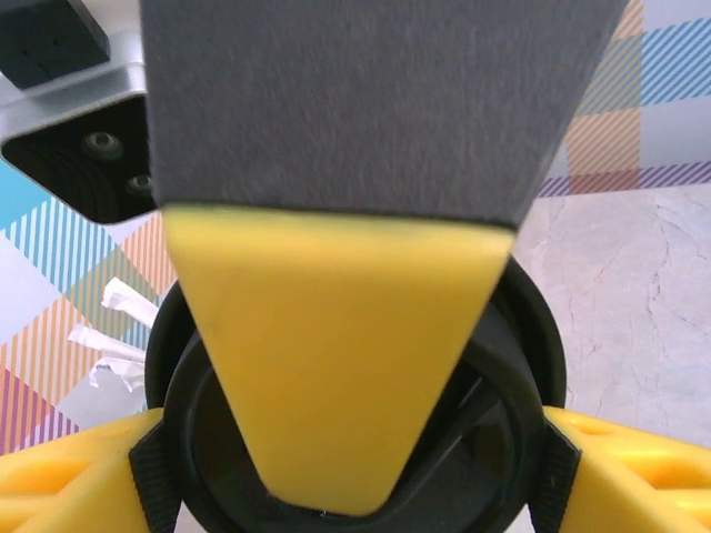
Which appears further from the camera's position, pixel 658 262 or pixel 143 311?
pixel 658 262

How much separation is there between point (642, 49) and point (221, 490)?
0.638 meters

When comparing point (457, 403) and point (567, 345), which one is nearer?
point (457, 403)

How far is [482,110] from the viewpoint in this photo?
3.7cm

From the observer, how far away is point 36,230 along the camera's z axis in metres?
0.463

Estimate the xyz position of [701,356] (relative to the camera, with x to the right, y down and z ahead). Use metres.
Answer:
(0.285, 0.072, 0.349)

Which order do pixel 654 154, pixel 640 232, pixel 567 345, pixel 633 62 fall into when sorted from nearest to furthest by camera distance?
pixel 567 345 → pixel 640 232 → pixel 633 62 → pixel 654 154

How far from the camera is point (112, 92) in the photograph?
4.01 inches

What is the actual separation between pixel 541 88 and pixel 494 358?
0.153 feet

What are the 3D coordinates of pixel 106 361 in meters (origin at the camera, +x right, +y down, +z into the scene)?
(-0.173, 0.067, 0.308)

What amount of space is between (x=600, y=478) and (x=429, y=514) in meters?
0.033

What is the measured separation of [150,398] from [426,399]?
63 mm

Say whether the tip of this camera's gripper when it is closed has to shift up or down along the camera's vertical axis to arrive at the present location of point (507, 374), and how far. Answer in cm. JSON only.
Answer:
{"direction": "up", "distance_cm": 1.7}

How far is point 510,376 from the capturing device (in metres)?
0.073

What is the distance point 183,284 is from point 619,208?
595 mm

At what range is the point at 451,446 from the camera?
0.078 meters

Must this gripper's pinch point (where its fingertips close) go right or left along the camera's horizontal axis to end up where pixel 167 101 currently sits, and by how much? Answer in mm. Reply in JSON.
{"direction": "left", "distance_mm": 17}

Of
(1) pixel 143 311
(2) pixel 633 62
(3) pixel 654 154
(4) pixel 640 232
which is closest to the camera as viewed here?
(1) pixel 143 311

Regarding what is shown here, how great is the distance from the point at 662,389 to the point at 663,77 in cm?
39.1

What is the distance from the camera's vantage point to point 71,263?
19.44 inches

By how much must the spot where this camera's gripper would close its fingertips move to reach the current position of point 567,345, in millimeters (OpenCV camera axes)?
(201, 37, 309)

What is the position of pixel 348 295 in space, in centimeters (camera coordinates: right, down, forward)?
(0.0, 0.3, 4.1)

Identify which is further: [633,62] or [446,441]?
[633,62]

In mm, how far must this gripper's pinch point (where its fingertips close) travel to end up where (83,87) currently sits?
100

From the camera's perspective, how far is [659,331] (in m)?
0.380

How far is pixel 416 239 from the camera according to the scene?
1.51 inches

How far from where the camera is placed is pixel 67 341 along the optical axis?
1.596 feet
